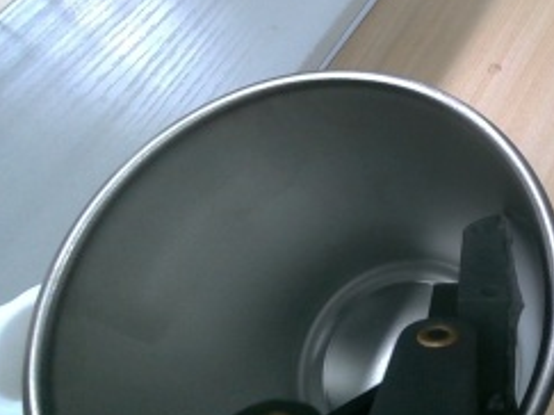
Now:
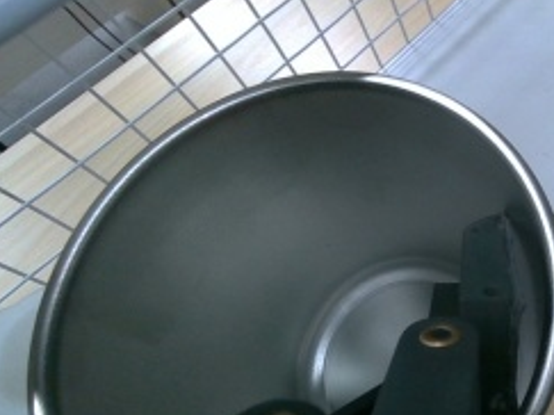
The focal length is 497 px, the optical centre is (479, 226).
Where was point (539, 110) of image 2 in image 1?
out of view
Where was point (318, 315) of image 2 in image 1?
moved
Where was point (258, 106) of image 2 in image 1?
moved
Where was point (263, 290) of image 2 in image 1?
moved
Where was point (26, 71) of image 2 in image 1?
out of view
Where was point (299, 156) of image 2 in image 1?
moved
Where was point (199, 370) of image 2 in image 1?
moved
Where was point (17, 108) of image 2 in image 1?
out of view
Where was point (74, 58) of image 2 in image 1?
out of view
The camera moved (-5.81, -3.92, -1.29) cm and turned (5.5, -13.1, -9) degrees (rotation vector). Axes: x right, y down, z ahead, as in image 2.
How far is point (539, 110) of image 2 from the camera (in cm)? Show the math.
Match in image 1: out of view, so can't triangulate
Depth by eye ≈ 27.0 cm
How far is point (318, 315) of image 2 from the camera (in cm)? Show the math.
Match in image 1: it moved, so can't triangulate
Depth by eye ≈ 17.0 cm
